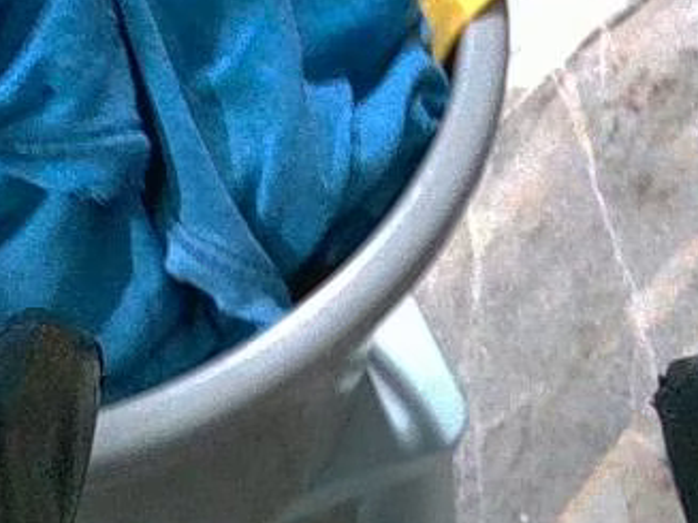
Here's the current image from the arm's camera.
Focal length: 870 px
**Measure how much further back point x=532, y=218 is relative to point x=325, y=370. In mm, please. Roughly is fine.**
Relative to the camera, point x=532, y=218 is deeper than point x=325, y=370 by 728 mm.

**Checking: how far is point x=276, y=141 from my camera right now (mm)? Roughly is fine.**
The estimated depth of point x=276, y=141 from the camera is 234 mm.

**Point x=656, y=5 closer than 700 mm to the lens? Yes or no?**
no

